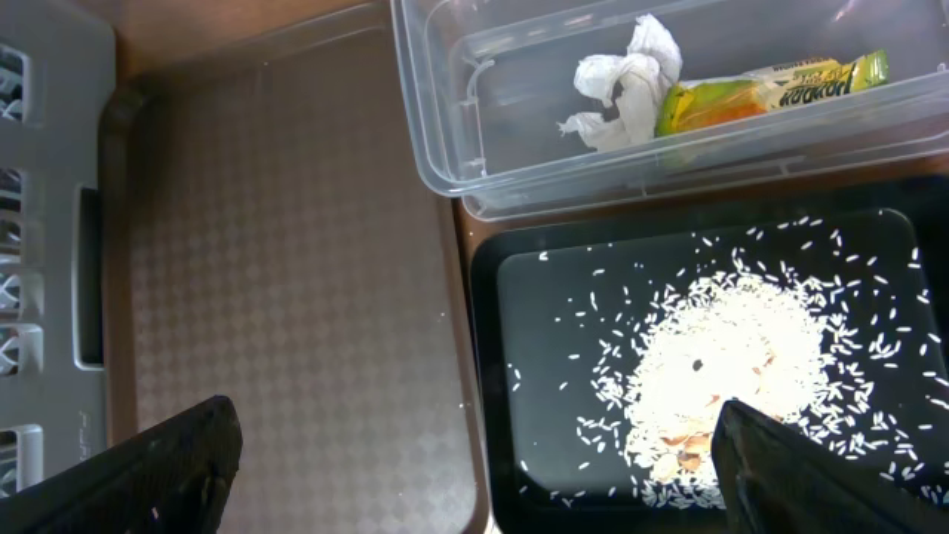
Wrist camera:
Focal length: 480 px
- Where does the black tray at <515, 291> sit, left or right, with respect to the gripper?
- Right.
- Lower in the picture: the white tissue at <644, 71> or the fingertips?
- The fingertips.
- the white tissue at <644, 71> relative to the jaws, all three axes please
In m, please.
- Right by 0.101 metres, up by 0.057 metres, forward by 0.234 metres.
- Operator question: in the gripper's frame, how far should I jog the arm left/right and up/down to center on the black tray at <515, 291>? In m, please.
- Right by 0.029 metres, down by 0.080 metres.
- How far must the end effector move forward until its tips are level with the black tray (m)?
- 0.216 metres.
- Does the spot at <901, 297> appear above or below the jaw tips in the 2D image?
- Above.
